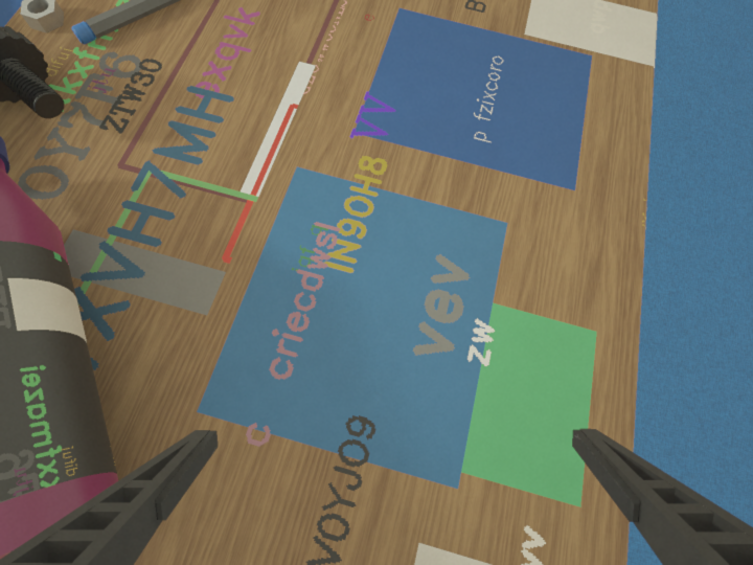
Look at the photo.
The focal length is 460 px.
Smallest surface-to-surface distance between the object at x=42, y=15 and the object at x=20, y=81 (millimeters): 30
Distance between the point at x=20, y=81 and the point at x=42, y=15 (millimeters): 72
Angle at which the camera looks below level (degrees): 68
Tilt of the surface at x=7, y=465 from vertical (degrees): 65
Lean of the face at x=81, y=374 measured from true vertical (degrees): 7
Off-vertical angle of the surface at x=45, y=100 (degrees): 2
